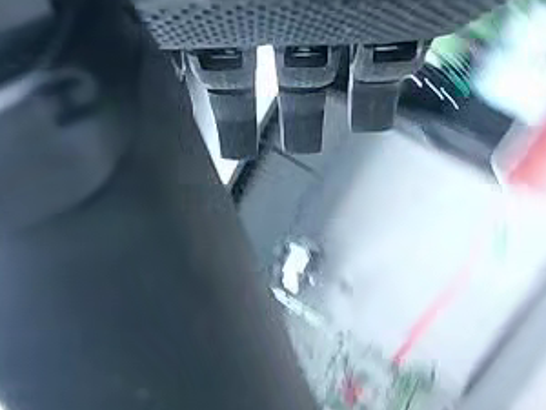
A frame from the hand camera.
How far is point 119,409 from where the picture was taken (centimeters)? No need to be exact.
7 cm
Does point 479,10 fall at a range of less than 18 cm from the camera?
yes
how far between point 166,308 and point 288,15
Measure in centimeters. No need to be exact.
5 cm
